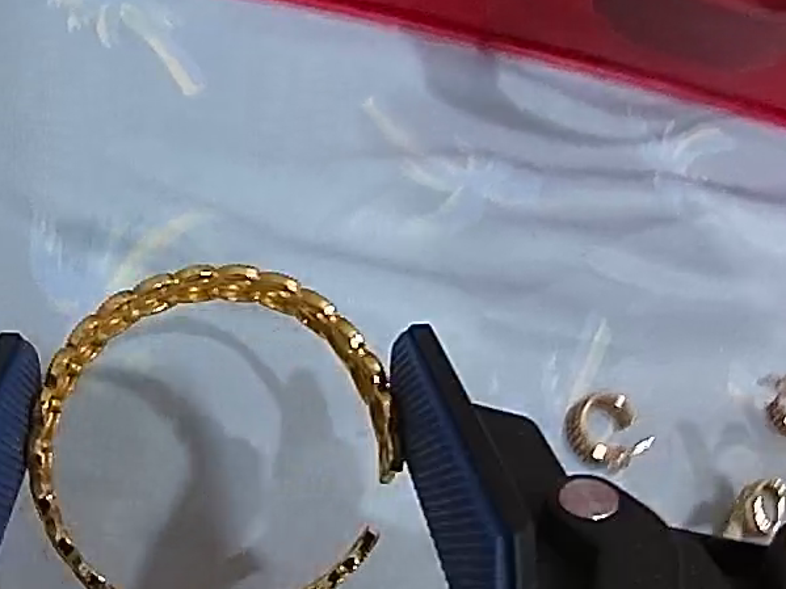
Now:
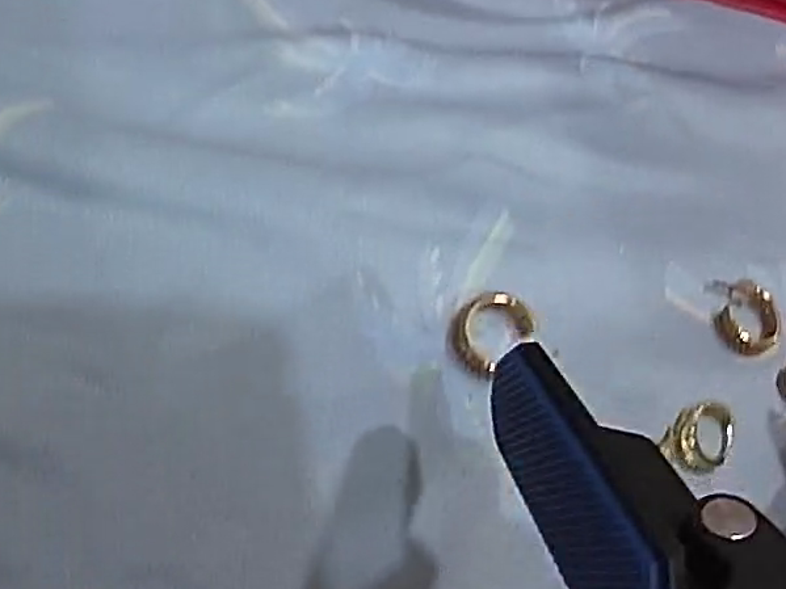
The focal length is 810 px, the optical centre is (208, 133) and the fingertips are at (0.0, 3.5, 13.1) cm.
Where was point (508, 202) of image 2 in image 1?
[606, 312]
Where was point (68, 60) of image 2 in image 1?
[215, 169]
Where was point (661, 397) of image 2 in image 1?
[728, 477]
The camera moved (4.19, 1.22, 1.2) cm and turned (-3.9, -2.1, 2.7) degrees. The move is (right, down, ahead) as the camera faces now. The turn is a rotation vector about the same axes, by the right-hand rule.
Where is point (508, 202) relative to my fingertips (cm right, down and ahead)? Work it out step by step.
Same point in image 1: (606, 312)
Lens distortion: too large to triangulate
Depth by eye ~ 16.7 cm
Right of the camera ~ 6.5 cm
Down from the camera ~ 1.5 cm
Offset = (right, down, depth) - fingertips = (6.5, 1.5, 16.7) - (0.0, 3.5, 13.1) = (6.5, -2.0, 3.6) cm
Would closing now pinch that exact spot? no
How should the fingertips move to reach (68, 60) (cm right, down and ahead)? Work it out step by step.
Same point in image 1: (215, 169)
Lens distortion: small
Without the rotation = (215, 169) rotated by (3.9, 2.1, -2.7) degrees = (245, 113)
Shift in x = 245 - 68 = 177 px
Pixels from centre = 245 - 208 = 37 px
Depth = (focal length * move right - pixels from centre * move ahead) / shift = (810 * 4.19 - 37 * 1.2) / 177 = (3393.9 - 44.4) / 177 = 3349.5 / 177 = 18.9 cm
Right of the camera = (x - centre x) * depth / focal length = (68 - 208) * 18.9 / 810 = -3.3 cm
Down from the camera = (y - centre y) * depth / focal length = (60 - 133) * 18.9 / 810 = -1.7 cm
Offset = (right, down, depth) - fingertips = (-3.3, -1.7, 18.9) - (0.0, 3.5, 13.1) = (-3.3, -5.2, 5.8) cm
Would closing now pinch that exact spot? no
